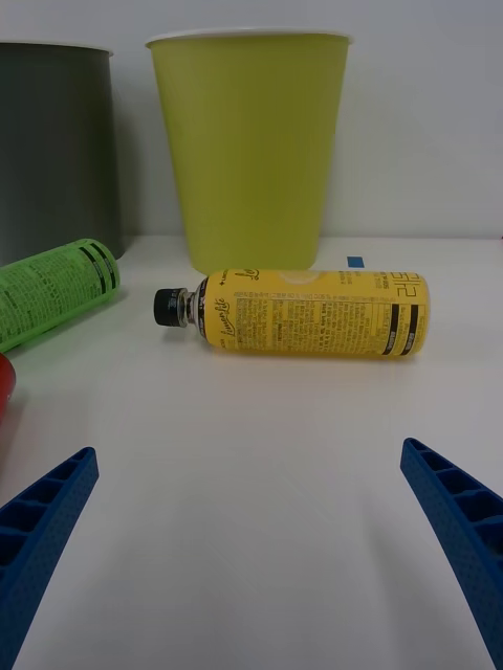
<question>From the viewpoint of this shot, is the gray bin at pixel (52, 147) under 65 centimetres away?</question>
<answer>yep</answer>
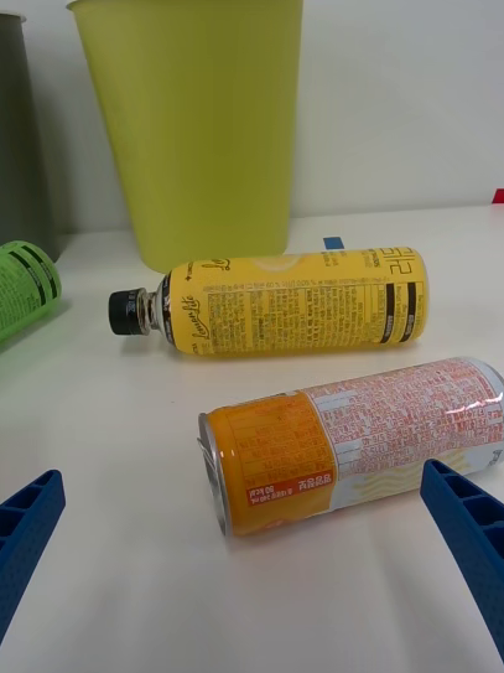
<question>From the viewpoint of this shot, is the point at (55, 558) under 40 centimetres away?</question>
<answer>yep</answer>
